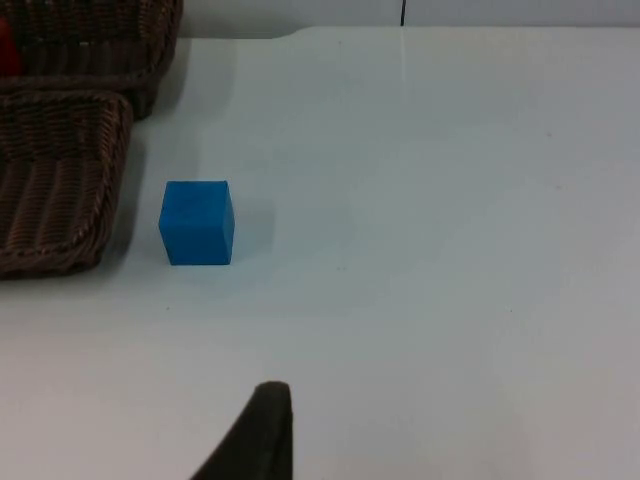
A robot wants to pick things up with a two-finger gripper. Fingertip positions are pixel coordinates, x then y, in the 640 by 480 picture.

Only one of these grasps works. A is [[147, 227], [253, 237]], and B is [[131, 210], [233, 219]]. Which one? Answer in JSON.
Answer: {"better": "A", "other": "blocked"}

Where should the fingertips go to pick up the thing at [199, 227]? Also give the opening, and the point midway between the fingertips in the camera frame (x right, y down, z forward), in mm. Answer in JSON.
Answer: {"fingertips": [[157, 228], [244, 228]], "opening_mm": 71, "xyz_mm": [-97, -23, 500]}

